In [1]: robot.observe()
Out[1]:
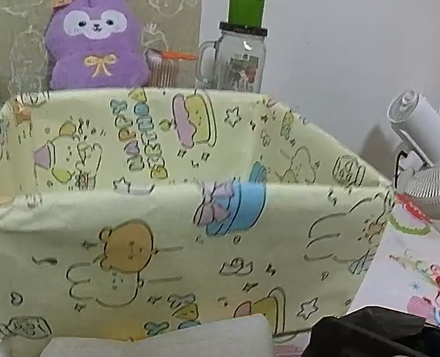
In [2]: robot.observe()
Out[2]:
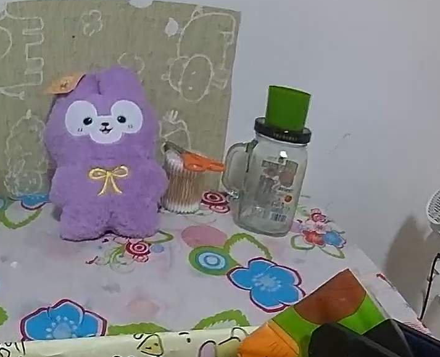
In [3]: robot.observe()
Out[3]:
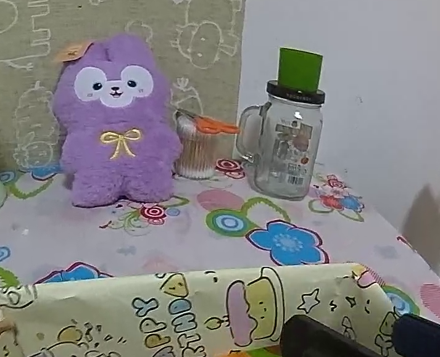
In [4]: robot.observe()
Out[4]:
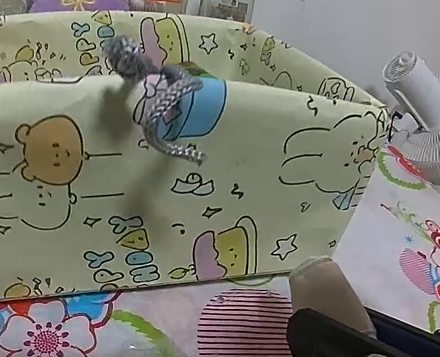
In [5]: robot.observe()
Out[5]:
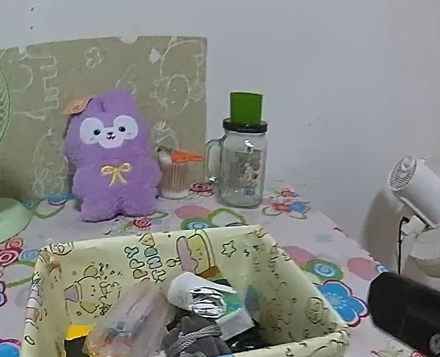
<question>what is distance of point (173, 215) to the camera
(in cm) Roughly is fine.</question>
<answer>58</answer>
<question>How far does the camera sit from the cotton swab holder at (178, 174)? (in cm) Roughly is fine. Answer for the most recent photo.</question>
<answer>64</answer>
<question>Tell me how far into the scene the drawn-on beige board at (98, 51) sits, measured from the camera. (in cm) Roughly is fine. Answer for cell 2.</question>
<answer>48</answer>
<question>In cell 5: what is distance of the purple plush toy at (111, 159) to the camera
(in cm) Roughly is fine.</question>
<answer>56</answer>
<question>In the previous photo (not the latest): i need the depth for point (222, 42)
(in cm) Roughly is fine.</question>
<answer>26</answer>
